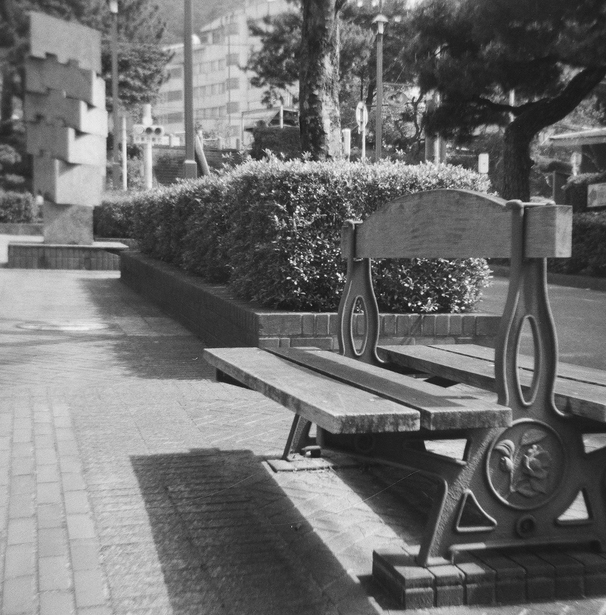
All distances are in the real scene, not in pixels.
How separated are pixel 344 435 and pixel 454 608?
2.08 ft

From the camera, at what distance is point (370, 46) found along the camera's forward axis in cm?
4147

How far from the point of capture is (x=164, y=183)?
13585 mm

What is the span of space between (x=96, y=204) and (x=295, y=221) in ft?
12.9

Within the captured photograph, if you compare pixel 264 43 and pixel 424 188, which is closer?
pixel 424 188

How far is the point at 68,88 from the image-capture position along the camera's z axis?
3.38 feet

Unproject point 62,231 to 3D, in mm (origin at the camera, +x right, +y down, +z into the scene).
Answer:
(-2225, -700, 8730)

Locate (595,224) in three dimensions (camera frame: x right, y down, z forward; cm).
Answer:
(541, -154, 1700)

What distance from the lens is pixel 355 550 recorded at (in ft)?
11.0

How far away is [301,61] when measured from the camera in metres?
9.48

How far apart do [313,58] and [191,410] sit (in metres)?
4.89

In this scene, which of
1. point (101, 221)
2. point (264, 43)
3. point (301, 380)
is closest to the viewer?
point (301, 380)

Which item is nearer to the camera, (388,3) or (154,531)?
(154,531)

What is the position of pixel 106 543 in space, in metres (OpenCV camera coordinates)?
(-0.71, 0.85, 3.38)

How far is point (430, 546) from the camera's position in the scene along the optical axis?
2901mm

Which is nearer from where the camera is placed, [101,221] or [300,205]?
[300,205]

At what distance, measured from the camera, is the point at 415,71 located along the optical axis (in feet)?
76.7

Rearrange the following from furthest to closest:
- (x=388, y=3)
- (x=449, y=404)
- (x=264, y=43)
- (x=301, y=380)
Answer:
1. (x=388, y=3)
2. (x=264, y=43)
3. (x=301, y=380)
4. (x=449, y=404)

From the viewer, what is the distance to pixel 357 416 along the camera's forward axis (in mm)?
2651

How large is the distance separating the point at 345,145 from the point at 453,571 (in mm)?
17998

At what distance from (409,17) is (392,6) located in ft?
54.0

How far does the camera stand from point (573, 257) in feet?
58.2

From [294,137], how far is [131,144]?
118ft
